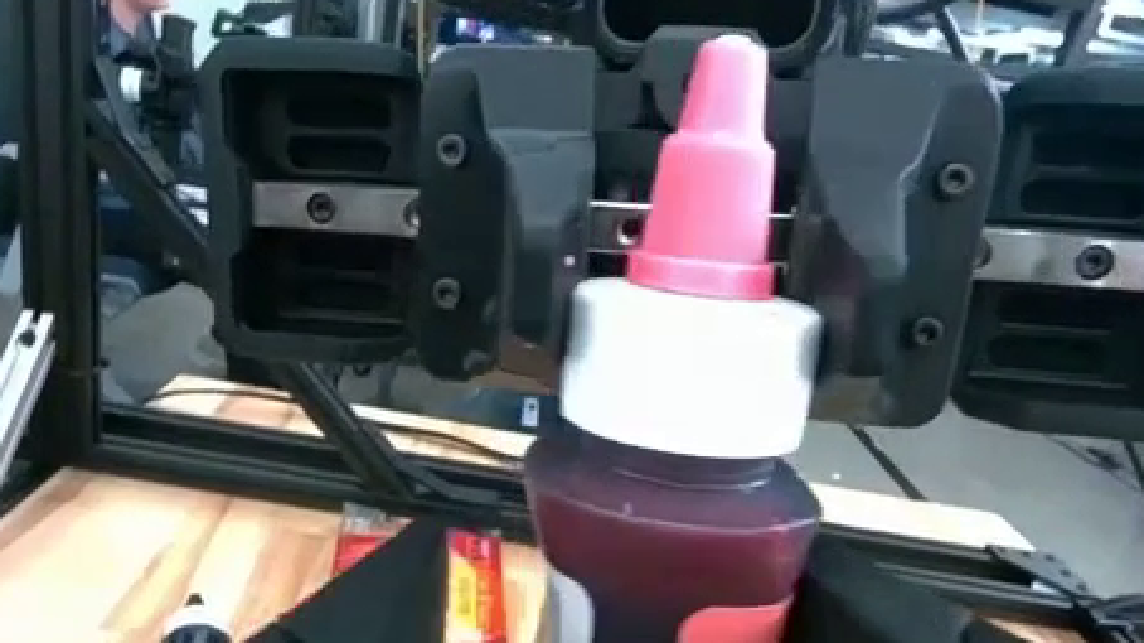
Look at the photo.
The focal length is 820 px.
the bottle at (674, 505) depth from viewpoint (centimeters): 7.5
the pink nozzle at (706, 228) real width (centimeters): 1.1
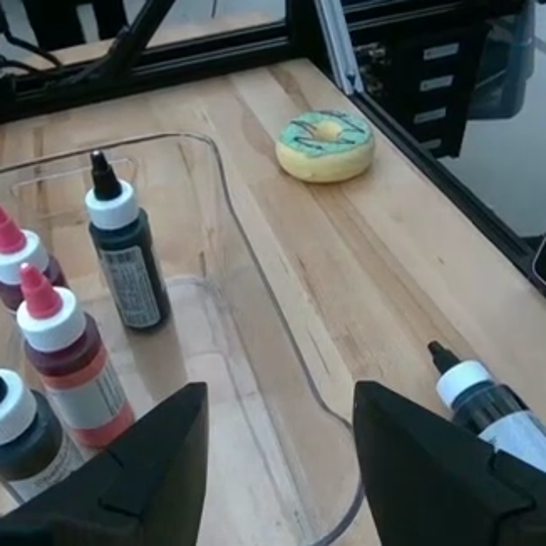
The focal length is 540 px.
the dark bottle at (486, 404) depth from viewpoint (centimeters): 26.3
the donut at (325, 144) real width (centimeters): 8.0
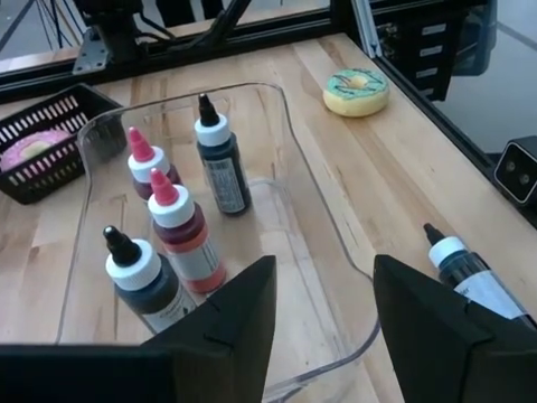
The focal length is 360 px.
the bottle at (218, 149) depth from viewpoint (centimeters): 29.8
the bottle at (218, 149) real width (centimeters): 3.2
